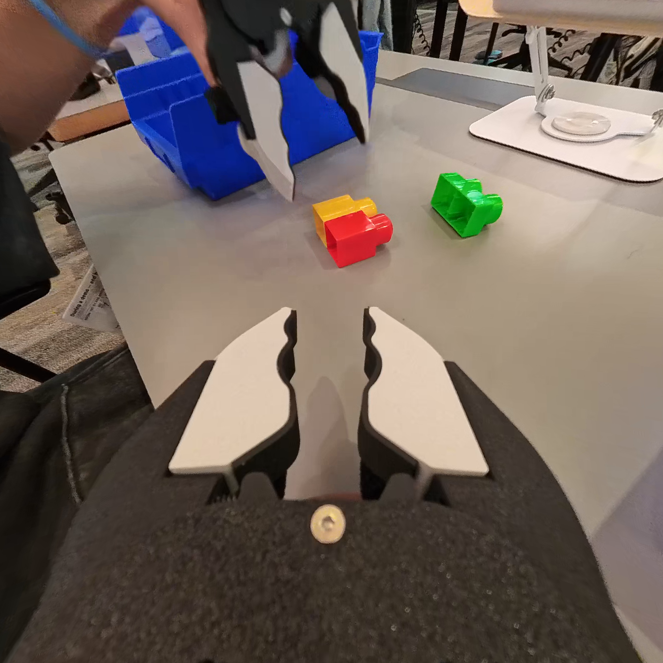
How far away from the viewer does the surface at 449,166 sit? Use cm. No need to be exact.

34cm.

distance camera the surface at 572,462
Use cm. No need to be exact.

15cm from the camera.

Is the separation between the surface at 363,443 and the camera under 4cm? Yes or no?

no

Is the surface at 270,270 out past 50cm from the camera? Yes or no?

no

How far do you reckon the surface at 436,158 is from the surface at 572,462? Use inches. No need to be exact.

I'd say 14in.

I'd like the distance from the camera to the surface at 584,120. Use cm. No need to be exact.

About 35cm.

